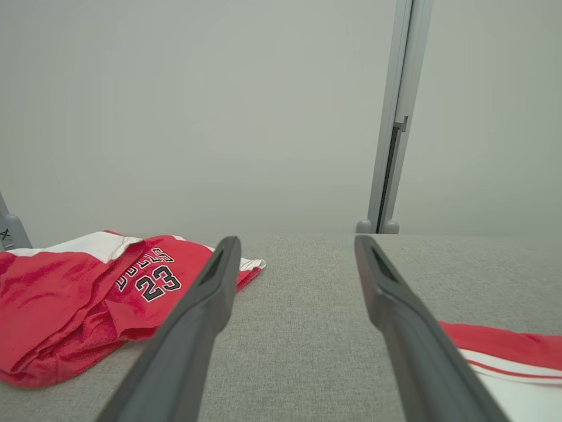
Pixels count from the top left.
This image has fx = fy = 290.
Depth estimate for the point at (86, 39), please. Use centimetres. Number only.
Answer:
62.8
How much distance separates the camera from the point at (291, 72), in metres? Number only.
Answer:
0.632
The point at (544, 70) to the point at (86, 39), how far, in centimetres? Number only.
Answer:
98.6
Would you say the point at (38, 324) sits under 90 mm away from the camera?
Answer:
No
